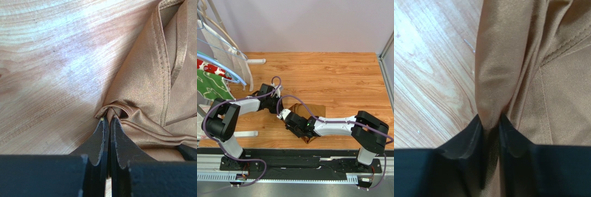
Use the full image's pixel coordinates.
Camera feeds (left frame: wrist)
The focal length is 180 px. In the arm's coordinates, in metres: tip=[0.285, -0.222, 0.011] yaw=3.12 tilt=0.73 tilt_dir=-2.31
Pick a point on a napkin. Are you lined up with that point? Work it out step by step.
Napkin: pixel (188, 74)
Going straight down, the gripper lands at: (106, 119)
Offset right in the picture ~ 0.103 m
Offset up in the picture ~ 0.029 m
Picture right, in the arm's axes = (cos(yaw), sin(yaw)) = (cos(3.12), sin(3.12)) = (-1.000, 0.022)
Picture up, in the arm's axes = (-sin(yaw), cos(yaw)) = (-0.022, -1.000)
Move = offset right * picture right + offset up * picture up = 0.103 * (-1.000, 0.022) + 0.029 * (-0.022, -1.000) = (-0.104, -0.027) m
Goal = tip + move = (0.285, -0.222) + (-0.104, -0.027) = (0.181, -0.249) m
Distance to move = sqrt((-0.104)**2 + (-0.027)**2) = 0.107 m
Lined up (within 0.02 m)? 0.107 >= 0.02, so no
